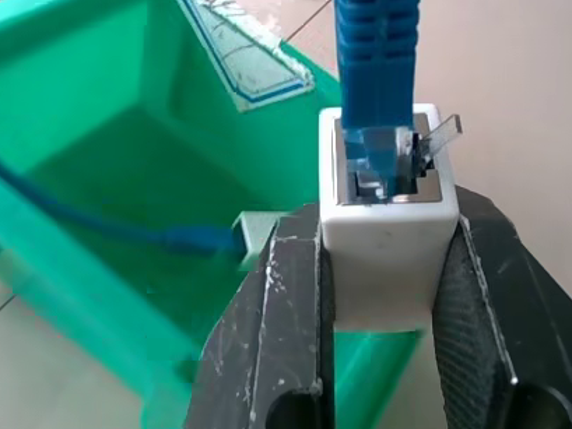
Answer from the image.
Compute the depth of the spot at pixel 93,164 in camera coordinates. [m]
0.249
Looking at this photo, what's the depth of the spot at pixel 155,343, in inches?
5.6
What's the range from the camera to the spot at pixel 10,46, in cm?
18.8
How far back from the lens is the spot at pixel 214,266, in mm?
233
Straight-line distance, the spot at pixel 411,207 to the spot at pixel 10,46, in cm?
16.8
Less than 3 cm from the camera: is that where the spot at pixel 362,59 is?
no
